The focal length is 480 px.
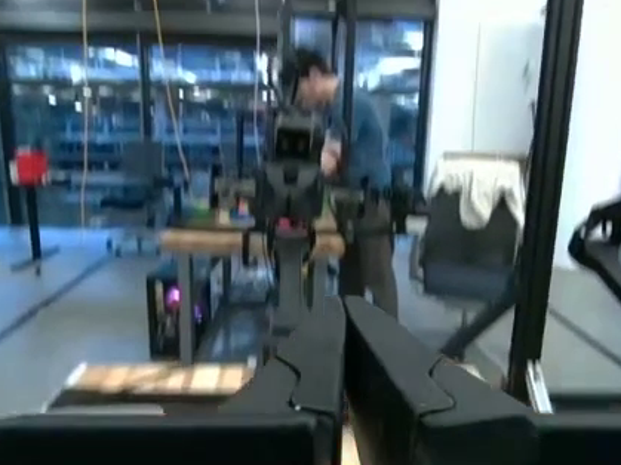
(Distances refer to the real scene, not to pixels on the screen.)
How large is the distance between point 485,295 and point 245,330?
1.24 m

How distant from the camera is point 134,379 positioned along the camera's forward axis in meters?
0.86

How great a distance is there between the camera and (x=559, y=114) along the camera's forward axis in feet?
2.15

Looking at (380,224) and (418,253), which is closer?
(380,224)

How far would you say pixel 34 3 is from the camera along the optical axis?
4321mm

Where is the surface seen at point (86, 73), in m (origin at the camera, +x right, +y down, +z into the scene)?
(-2.109, -1.501, 4.471)

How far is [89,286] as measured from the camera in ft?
12.23

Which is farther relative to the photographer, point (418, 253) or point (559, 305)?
point (559, 305)

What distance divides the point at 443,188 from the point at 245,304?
1324 millimetres

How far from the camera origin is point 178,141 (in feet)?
15.17

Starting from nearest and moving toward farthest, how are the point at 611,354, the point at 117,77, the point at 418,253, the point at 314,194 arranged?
1. the point at 314,194
2. the point at 418,253
3. the point at 611,354
4. the point at 117,77

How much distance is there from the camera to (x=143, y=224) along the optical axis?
15.265ft

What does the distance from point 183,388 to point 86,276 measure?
3.54 m

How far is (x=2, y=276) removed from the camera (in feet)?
12.91

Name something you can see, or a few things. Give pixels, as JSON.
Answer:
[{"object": "person", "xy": [346, 128]}]

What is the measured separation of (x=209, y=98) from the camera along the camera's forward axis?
4.54 metres

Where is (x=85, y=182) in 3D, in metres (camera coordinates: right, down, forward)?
(-2.163, -0.477, 4.564)

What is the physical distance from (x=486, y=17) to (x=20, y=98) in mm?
4500
